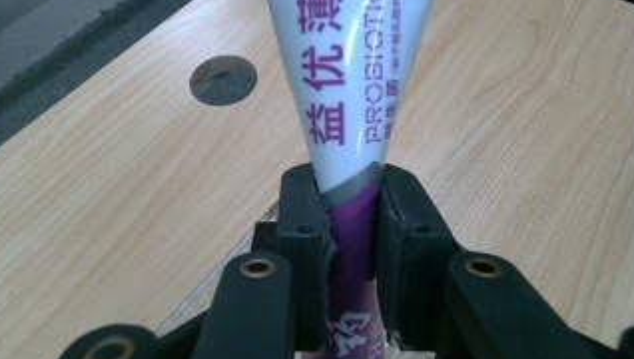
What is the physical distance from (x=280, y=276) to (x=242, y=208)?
192mm

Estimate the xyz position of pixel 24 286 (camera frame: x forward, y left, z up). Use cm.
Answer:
(23.4, 16.4, -6.0)

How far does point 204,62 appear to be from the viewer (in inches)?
12.57

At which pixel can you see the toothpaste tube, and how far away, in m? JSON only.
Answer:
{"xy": [347, 64], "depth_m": 0.084}

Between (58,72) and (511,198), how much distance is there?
3.979 feet

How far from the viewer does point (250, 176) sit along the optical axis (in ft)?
0.882

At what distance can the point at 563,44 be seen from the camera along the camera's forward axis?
12.72 inches

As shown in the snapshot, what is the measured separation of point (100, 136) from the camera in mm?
286

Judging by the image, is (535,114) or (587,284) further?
(535,114)

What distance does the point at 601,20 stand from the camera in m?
0.335

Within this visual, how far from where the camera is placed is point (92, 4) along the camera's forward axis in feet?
4.035

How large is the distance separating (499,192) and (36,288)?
272mm

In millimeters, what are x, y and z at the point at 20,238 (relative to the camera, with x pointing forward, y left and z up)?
(249, 176, -35)

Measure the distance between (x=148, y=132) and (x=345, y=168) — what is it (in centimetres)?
23.2

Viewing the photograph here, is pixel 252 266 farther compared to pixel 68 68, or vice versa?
pixel 68 68

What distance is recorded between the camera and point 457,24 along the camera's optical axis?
335 mm

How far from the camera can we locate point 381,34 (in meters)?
0.083

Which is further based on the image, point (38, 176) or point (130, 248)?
point (38, 176)
